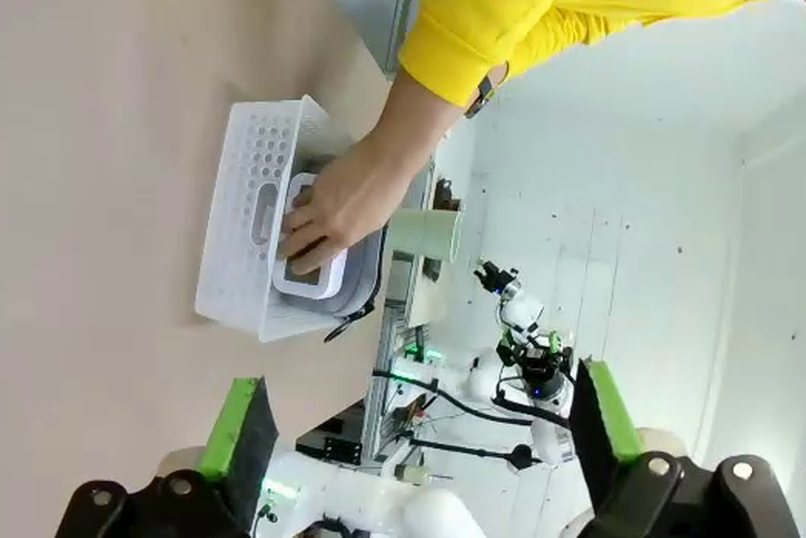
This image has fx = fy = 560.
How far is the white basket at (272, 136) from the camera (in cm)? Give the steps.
Real size ≈ 20.3 cm
Opposite edges: (265, 341), (281, 103)
Size in pixels = √((281 − 265)² + (341 − 103)²) = 239 px
Depth = focal length × real size ÷ size in pixels = 560 × 20.3 ÷ 239 = 47.6 cm
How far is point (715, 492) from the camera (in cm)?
8.0
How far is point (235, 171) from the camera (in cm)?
47.8
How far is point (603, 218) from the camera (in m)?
3.453
